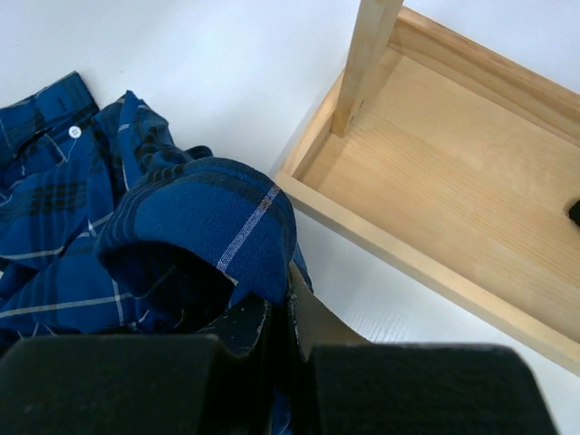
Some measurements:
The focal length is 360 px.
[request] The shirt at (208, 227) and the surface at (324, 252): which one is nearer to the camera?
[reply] The shirt at (208, 227).
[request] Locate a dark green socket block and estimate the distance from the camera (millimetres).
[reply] Dark green socket block not visible.
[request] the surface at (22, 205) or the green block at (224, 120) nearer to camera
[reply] Green block not visible.
